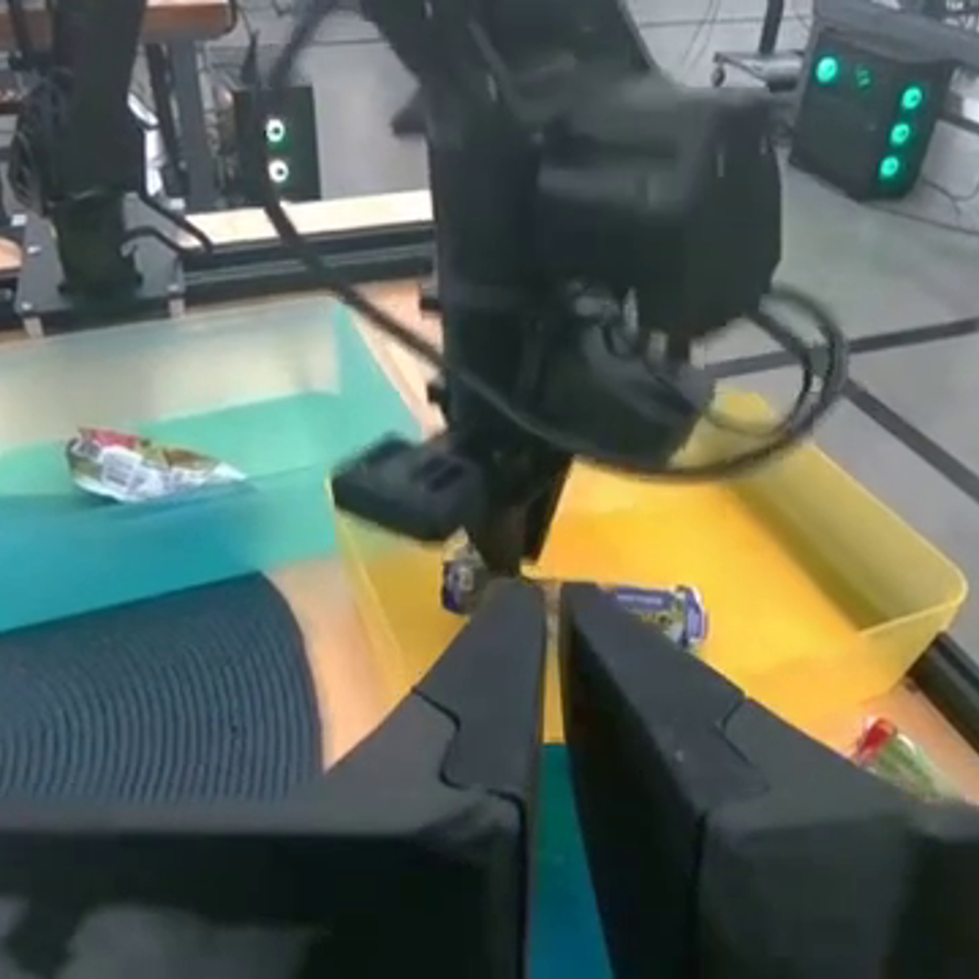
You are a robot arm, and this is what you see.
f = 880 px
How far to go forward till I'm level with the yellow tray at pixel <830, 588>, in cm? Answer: 32.1 cm
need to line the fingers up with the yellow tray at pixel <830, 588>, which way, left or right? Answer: right
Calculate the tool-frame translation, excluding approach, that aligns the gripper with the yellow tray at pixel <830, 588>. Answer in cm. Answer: right by 18.4 cm and down by 16.1 cm
